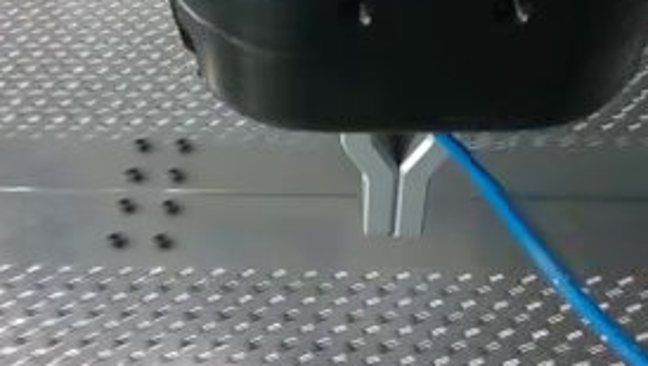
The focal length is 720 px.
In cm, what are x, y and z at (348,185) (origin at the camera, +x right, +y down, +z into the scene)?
(1.8, 0.2, 51.1)

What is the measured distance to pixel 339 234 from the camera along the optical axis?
48.2cm

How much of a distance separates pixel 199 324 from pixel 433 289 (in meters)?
0.15

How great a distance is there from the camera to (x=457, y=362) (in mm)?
418

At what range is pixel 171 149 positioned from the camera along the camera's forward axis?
0.54 metres

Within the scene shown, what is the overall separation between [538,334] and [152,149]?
0.30 m

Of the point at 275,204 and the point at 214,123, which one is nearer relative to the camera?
the point at 275,204

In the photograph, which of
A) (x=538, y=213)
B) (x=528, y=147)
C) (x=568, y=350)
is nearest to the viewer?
(x=568, y=350)

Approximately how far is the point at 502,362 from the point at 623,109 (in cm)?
24.6

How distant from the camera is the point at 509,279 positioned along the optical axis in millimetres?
455

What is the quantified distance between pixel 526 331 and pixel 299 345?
13.7 cm

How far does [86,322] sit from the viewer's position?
44.6cm

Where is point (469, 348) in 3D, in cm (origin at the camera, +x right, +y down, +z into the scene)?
(8.6, 9.8, 42.4)

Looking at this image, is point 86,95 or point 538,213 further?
point 86,95

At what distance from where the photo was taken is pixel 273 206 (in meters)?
0.50

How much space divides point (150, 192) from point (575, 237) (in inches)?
11.60

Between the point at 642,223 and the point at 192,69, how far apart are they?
0.37 m

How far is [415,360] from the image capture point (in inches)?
16.54

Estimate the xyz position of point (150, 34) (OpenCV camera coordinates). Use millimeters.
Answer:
(-152, -130, 634)

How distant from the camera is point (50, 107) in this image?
577 mm

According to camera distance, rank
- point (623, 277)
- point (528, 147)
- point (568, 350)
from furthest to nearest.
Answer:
point (528, 147), point (623, 277), point (568, 350)

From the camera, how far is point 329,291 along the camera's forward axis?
453 millimetres
